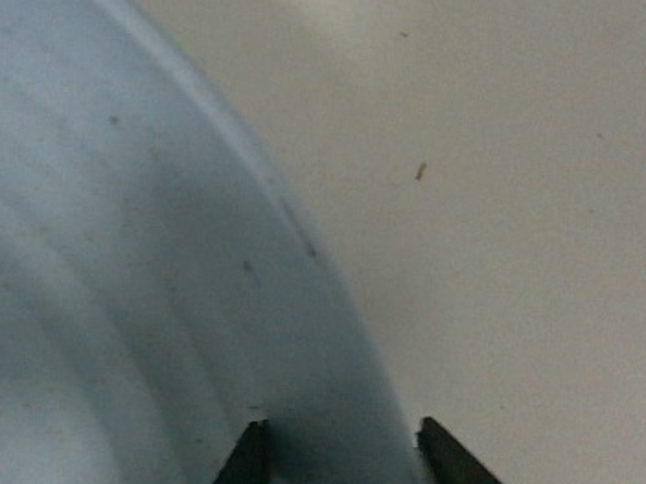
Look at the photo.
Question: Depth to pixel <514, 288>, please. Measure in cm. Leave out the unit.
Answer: 11

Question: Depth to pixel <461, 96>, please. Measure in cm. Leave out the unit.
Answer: 11

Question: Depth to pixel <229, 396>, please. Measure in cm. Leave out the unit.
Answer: 10

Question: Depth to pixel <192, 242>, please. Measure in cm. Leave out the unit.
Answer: 10

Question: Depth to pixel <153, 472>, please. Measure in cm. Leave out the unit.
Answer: 10

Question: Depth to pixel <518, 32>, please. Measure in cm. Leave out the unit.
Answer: 11

